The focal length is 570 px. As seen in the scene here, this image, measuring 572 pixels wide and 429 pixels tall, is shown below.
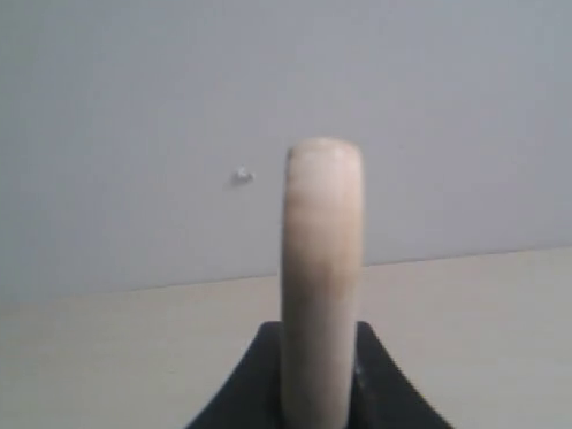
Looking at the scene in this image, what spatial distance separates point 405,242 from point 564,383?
0.727 feet

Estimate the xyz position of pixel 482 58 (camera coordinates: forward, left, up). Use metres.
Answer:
(0.458, -0.161, 0.128)

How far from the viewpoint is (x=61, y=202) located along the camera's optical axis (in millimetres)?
705

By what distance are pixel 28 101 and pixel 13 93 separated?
19 millimetres

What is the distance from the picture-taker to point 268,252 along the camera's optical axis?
2.079 ft

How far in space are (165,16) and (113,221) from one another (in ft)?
0.867

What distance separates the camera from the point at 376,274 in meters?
0.576

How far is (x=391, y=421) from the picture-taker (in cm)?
8.0

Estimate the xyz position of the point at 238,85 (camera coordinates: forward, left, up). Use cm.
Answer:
(54.8, 4.5, 12.4)

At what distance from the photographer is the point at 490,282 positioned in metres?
0.499

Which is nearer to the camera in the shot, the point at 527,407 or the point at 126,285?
the point at 527,407

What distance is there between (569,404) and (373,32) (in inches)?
12.53

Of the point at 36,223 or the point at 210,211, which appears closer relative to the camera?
the point at 210,211

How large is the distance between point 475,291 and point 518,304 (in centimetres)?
4.2

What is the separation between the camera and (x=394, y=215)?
55.7cm

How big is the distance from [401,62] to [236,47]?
0.505ft

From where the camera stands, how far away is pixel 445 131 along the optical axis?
1.635 ft

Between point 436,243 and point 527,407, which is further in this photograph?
point 436,243

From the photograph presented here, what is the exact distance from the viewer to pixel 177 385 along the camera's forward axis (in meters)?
0.522

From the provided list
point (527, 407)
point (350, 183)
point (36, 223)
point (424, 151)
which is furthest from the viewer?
point (36, 223)

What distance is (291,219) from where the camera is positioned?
7.4 centimetres

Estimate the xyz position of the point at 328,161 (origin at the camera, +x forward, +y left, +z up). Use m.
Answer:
(0.075, -0.006, 0.007)

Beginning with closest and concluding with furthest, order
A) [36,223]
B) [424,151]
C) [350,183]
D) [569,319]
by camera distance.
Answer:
[350,183]
[569,319]
[424,151]
[36,223]
